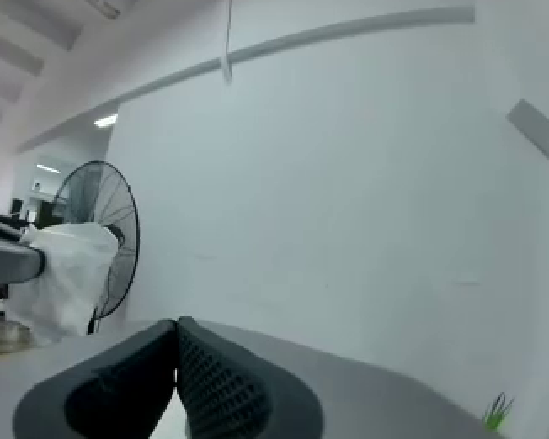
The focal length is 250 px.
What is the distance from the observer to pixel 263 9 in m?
1.420

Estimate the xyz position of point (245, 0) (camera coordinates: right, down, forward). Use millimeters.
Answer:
(-84, -1558, 1486)

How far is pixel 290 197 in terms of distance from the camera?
1.233 meters

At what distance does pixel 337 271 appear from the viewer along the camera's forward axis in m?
1.116

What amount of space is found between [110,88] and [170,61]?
77.4 cm

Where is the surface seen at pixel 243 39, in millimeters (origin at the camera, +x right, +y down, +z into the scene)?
(-123, -1148, 1425)

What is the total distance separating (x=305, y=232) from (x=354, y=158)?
39.1 centimetres

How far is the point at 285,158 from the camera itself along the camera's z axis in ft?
4.178

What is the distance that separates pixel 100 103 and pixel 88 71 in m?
0.804

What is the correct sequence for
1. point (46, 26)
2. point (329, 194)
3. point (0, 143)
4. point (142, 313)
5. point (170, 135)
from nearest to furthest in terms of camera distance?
point (329, 194)
point (142, 313)
point (170, 135)
point (46, 26)
point (0, 143)

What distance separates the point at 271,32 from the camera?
4.493 ft

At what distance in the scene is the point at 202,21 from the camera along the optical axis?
62.06 inches

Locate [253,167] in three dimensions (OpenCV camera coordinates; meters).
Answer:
(-0.101, -0.268, 1.318)

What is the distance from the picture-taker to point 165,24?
1727 mm

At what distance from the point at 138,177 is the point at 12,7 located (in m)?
3.441

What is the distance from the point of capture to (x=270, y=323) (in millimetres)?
1150

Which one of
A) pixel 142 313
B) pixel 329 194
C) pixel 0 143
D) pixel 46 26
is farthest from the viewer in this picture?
pixel 0 143

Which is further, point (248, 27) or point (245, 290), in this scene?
point (248, 27)

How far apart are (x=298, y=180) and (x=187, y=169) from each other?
26.30 inches

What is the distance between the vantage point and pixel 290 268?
117.4 cm

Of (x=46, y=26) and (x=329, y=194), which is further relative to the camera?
(x=46, y=26)

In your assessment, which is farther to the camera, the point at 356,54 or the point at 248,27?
the point at 248,27

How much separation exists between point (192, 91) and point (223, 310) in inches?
55.10
